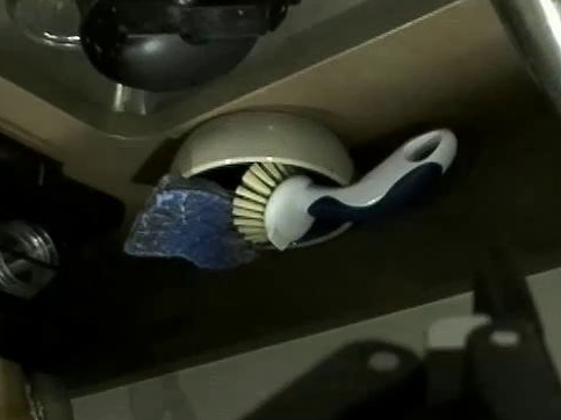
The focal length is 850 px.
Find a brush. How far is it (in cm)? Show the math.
Pixel: (282, 203)
Endpoints: (232, 213), (443, 174)
Apparent size = √((443 - 232)² + (213 - 174)²) = 215 px
True size ≈ 14.3 cm
Distance = focal length × true size / apparent size = 850 × 14.3 / 215 = 56.5 cm
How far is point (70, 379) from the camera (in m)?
0.764
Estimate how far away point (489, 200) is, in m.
0.585
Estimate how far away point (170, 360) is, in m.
0.713
